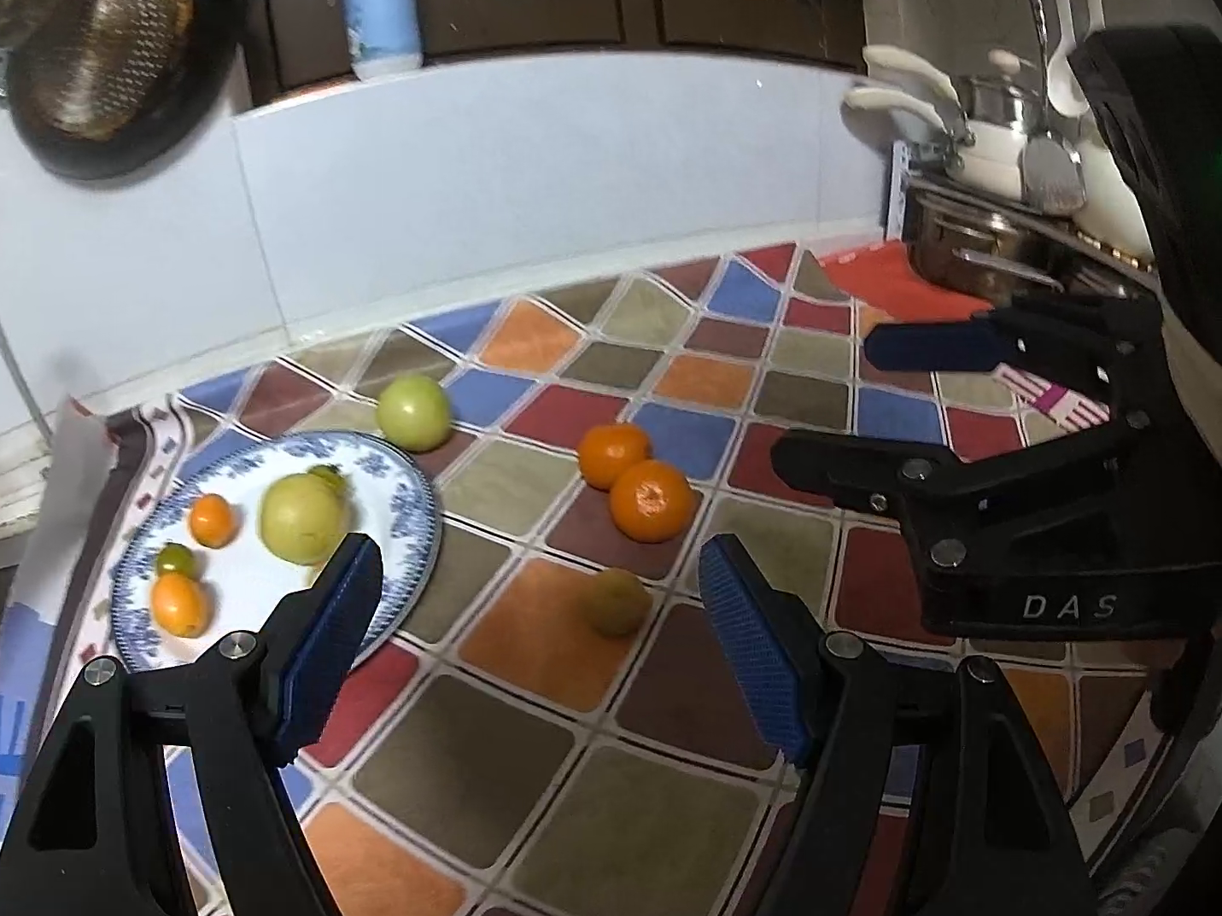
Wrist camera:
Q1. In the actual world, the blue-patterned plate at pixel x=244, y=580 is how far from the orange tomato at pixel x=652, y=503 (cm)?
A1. 22.7 cm

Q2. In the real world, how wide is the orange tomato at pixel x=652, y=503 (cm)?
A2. 4.1 cm

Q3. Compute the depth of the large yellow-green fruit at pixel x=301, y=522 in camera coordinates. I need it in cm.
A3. 24.1 cm

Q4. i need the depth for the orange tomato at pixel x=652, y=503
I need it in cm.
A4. 24.1 cm

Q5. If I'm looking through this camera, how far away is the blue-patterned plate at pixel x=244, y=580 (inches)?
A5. 9.9 in

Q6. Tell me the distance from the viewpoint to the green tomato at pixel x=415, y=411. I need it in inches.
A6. 12.7 in

